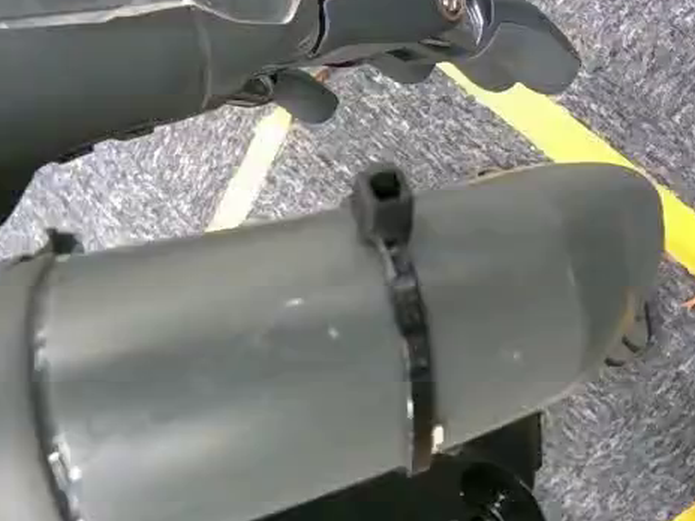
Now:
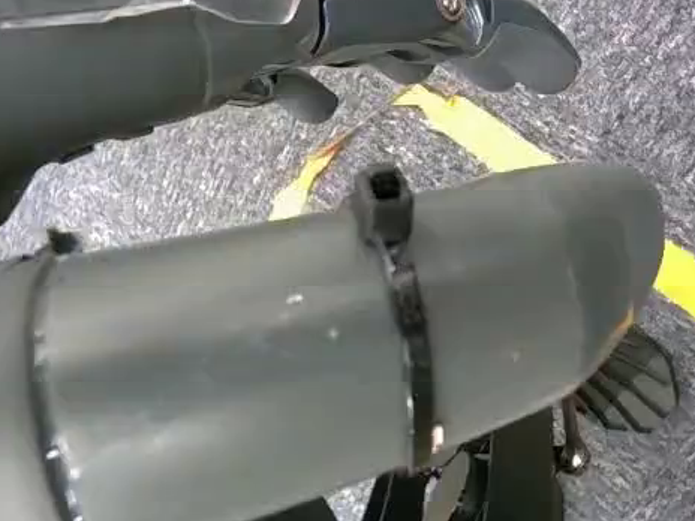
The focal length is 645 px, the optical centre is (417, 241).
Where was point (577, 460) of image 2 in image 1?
hidden
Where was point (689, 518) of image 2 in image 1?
[652, 449]
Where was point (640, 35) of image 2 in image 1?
out of view
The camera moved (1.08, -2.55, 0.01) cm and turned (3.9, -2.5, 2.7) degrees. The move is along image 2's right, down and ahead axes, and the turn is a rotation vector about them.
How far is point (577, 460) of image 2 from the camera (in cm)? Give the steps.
Same point in image 1: hidden, so can't triangulate
Depth by eye ≈ 40.5 cm
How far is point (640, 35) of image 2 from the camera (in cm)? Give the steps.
Same point in image 1: out of view, so can't triangulate
Depth by eye ≈ 54.5 cm
